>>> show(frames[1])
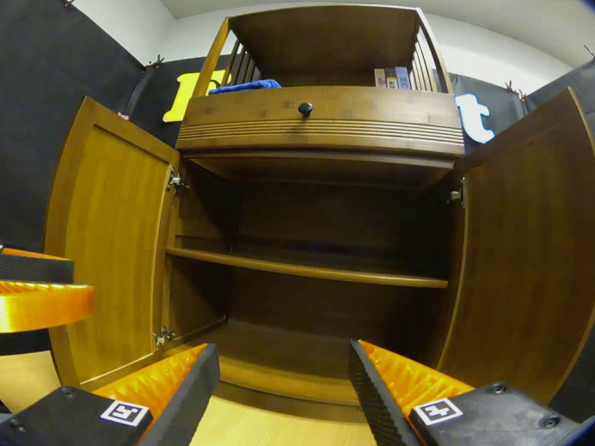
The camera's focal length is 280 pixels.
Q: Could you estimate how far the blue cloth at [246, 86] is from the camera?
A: 55.7 centimetres
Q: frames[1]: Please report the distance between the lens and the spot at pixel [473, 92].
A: 97.9 centimetres
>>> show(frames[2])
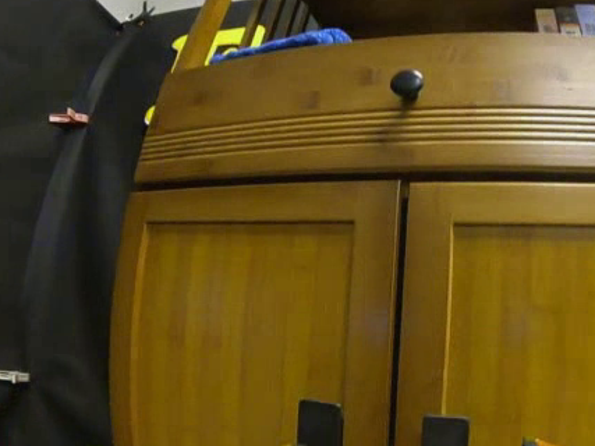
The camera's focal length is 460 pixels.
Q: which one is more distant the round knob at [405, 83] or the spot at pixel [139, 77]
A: The spot at pixel [139, 77]
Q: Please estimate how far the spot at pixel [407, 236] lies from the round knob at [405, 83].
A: 13.8 centimetres
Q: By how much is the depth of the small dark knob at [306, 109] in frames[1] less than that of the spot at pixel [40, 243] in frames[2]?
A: 49.5 centimetres
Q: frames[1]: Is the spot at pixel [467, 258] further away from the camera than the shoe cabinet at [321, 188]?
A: No
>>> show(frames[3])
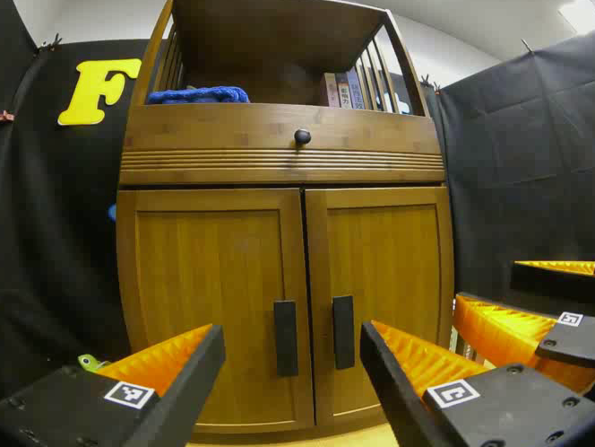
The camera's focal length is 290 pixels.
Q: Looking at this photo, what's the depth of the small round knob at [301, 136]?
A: 41.0 centimetres
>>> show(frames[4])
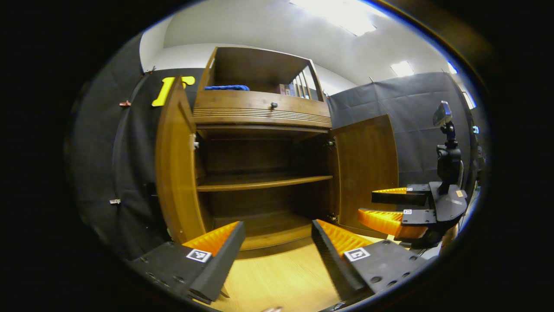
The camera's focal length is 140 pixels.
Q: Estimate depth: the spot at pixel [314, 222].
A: 12.8 centimetres
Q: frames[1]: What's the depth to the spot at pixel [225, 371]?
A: 49.9 centimetres
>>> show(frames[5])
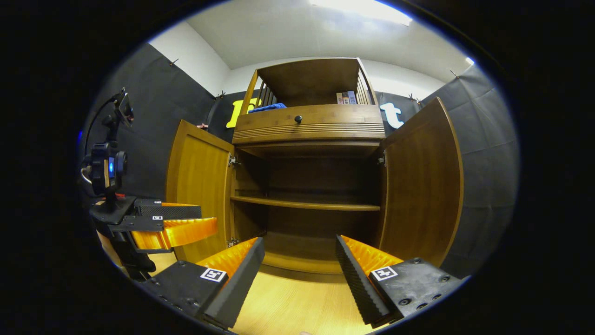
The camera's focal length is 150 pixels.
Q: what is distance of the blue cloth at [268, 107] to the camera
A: 59.5 centimetres
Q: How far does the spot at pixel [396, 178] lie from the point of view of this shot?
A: 33.0 centimetres
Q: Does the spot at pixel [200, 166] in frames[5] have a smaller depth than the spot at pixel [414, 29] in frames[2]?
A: Yes
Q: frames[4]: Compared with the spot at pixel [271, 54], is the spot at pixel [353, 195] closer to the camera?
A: Yes
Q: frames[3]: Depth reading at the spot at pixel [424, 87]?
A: 133.7 centimetres
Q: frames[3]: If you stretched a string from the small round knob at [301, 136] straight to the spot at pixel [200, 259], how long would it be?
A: 25.3 centimetres
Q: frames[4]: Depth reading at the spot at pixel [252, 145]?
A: 75.6 centimetres
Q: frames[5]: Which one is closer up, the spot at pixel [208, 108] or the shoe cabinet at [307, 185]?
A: The shoe cabinet at [307, 185]
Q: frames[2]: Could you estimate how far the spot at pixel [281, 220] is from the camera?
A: 35.5 centimetres
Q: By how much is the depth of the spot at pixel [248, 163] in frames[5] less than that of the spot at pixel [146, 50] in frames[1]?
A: 80.3 centimetres
